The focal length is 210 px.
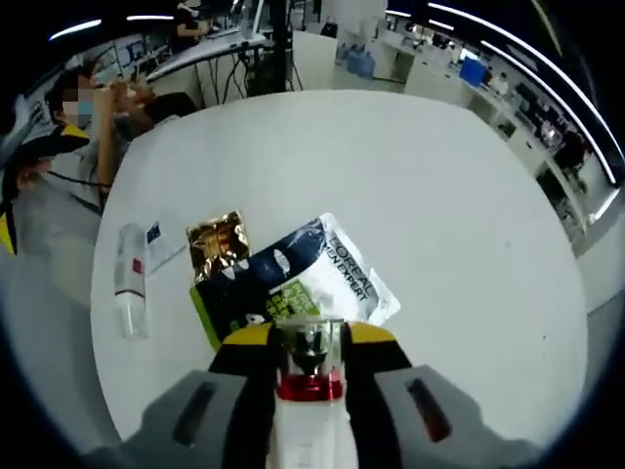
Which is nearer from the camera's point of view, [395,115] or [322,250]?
[322,250]

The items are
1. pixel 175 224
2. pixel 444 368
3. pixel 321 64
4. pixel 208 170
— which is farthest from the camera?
pixel 321 64

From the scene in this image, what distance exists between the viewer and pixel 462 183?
26.8 cm

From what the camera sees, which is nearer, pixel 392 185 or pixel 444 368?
pixel 444 368

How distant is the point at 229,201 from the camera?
0.215 m

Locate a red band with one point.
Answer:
[311,383]

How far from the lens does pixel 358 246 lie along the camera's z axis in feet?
0.646

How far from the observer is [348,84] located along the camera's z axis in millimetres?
2176

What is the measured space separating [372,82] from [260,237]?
10.834 feet

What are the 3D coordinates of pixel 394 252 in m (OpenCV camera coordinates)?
(0.085, 0.019, 0.196)

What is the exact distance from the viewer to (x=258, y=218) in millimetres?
206

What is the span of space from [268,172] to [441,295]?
244 mm

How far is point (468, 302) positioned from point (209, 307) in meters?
0.265

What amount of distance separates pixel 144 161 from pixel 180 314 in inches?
11.14

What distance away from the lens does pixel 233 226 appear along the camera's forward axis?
200mm

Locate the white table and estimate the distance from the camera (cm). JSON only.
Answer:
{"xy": [430, 195], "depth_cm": 24.2}

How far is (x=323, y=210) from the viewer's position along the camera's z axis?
0.710 feet

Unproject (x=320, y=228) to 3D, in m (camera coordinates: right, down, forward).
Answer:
(0.010, -0.005, 0.200)

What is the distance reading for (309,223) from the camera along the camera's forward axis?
0.202 m
